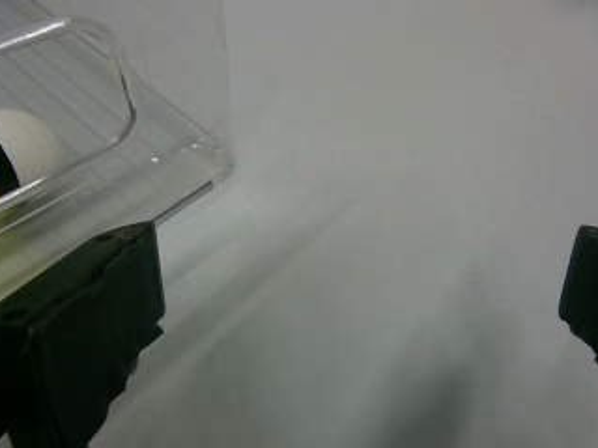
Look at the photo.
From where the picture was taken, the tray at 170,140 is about 6in away.
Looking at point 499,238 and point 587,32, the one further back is point 587,32.
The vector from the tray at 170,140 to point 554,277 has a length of 6in.
